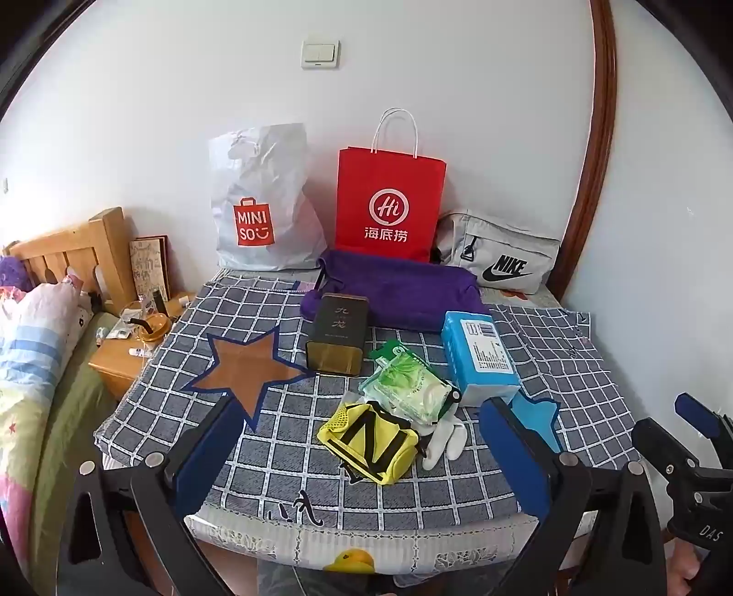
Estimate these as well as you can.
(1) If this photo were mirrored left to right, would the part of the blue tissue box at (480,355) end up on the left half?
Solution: yes
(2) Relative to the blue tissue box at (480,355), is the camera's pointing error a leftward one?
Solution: yes
